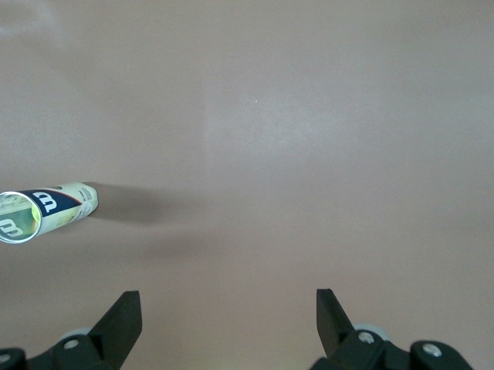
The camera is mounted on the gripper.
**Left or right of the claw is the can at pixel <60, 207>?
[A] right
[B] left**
[B] left

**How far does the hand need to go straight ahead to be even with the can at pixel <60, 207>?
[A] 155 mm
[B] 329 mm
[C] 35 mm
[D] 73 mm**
[B] 329 mm

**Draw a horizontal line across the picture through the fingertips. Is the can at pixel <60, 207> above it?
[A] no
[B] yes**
[B] yes

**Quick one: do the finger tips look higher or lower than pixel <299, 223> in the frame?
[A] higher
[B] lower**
[B] lower

